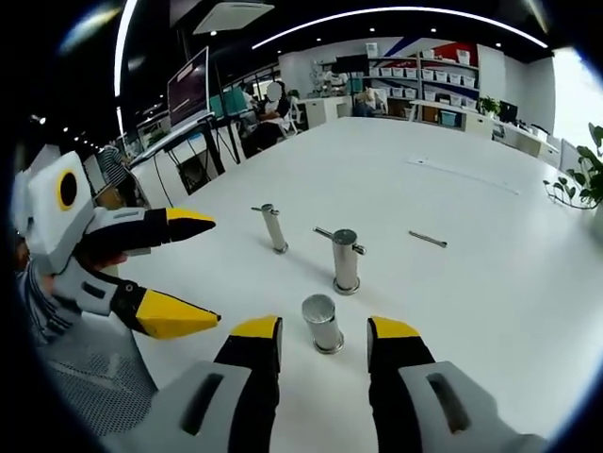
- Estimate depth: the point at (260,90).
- 403.3 centimeters or so.
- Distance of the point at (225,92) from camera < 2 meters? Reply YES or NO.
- YES
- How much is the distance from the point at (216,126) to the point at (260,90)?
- About 340.7 centimeters, straight-line.
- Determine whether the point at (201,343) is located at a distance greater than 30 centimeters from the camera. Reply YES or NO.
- NO
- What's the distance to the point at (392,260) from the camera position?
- Estimated at 20.4 centimeters.
